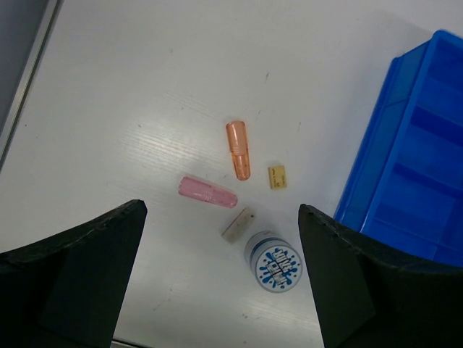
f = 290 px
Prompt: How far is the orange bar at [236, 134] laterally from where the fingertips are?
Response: Right 1.2cm

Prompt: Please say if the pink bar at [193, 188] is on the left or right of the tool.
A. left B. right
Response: A. left

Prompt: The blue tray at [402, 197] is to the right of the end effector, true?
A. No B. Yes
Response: B. Yes

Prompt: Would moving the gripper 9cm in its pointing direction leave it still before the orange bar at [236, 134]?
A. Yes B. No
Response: A. Yes

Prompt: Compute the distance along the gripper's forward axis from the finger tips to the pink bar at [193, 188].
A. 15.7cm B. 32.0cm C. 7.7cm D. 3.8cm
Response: A. 15.7cm

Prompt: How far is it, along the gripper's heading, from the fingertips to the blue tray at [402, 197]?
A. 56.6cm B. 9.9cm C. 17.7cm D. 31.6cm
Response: C. 17.7cm

